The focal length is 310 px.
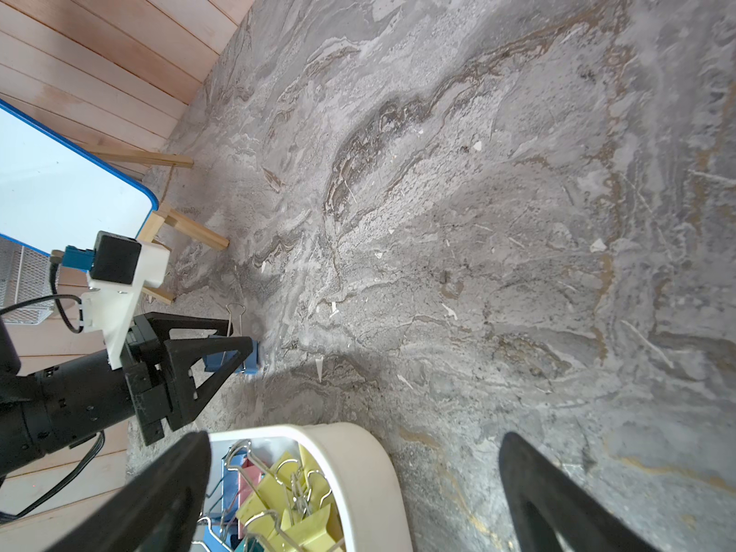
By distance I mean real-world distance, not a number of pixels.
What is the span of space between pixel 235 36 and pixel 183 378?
46.8cm

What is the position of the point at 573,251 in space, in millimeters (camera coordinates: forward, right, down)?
(161, 103, -12)

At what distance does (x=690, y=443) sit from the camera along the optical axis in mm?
130

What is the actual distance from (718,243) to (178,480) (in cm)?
20.2

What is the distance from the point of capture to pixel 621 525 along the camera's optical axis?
0.063m

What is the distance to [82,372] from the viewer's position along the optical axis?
229 millimetres

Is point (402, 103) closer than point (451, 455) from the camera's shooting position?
No

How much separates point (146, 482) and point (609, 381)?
0.177m

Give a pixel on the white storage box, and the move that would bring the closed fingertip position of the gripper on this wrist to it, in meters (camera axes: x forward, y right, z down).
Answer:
[361, 459], offset (0.087, -0.001, 0.051)

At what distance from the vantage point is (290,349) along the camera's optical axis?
0.961 feet

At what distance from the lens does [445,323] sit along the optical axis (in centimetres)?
19.9

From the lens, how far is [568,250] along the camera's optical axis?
16.2 cm

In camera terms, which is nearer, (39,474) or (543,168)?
(543,168)

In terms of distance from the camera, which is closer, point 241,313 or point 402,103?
point 402,103

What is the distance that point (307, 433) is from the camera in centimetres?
17.6

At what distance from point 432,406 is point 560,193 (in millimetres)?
136

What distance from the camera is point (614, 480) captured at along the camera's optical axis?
14.2 cm

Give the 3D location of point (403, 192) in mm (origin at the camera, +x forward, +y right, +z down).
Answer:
(230, 25, -58)
